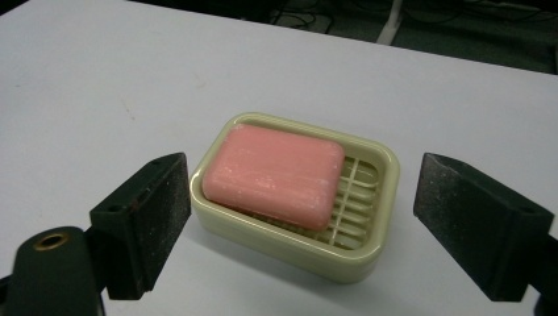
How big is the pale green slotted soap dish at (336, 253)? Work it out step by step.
Actual size ≈ 12.1 cm
Endpoints: (206, 154), (388, 224)
Size in pixels = √((388 − 206)² + (224 − 154)²) = 195 px
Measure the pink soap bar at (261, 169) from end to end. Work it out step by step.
Actual size ≈ 7.4 cm
Endpoints: (215, 157), (336, 189)
Size in pixels = √((336 − 215)² + (189 − 157)²) = 125 px
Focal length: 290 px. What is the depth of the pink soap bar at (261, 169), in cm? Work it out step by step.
Depth = focal length × actual size ÷ size in pixels = 290 × 7.4 ÷ 125 = 17.2 cm
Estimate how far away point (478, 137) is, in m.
0.22
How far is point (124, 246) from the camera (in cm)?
6.4
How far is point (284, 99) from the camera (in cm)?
26.6
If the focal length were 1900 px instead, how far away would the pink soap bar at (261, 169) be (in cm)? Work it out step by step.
Depth = focal length × actual size ÷ size in pixels = 1900 × 7.4 ÷ 125 = 112.5 cm
